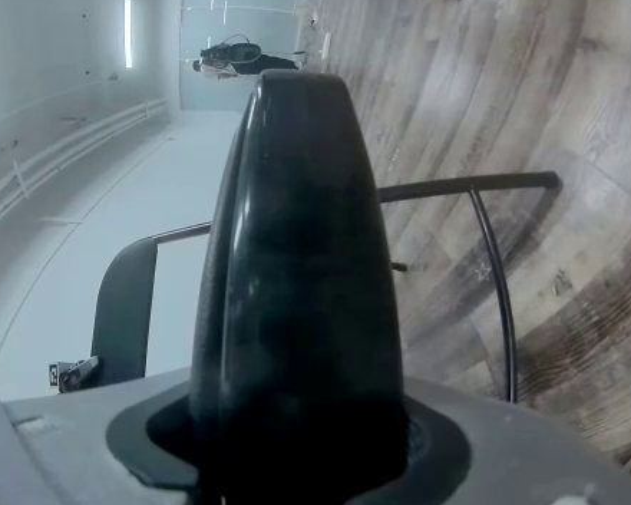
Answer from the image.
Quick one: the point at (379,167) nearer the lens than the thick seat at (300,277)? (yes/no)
No.
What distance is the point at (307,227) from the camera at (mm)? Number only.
67
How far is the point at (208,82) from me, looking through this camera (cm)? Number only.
333
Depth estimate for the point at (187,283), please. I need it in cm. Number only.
122
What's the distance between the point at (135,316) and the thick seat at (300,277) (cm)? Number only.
43
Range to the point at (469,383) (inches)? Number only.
14
